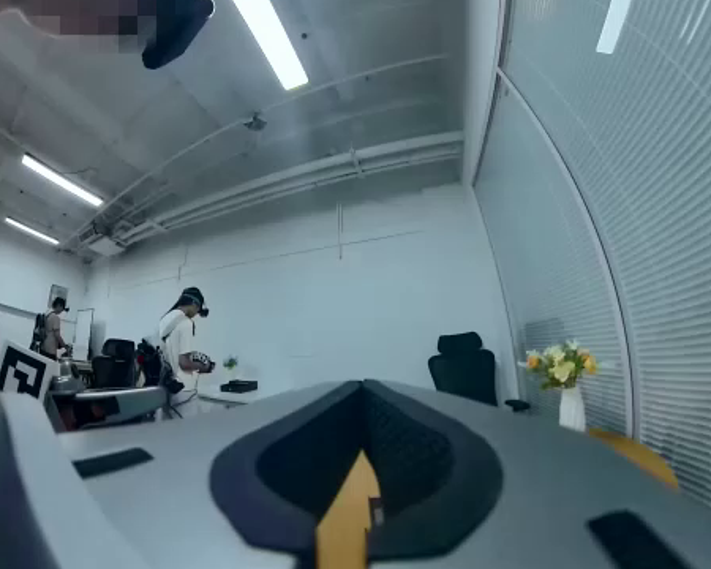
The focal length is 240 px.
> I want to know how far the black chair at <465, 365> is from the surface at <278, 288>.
Approximately 1.96 m
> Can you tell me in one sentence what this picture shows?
A wide-angle view from a gripper close to a grey surface in a white-walled room, with people wearing headgear and backpacks on the left and a vase of flowers on the right.
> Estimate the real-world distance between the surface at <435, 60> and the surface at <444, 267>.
Approximately 2.14 m
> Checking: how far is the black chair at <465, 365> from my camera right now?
Approximately 1.74 m
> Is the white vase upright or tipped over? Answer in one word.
Upright
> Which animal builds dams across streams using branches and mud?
The beaver
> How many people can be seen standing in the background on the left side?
Two people
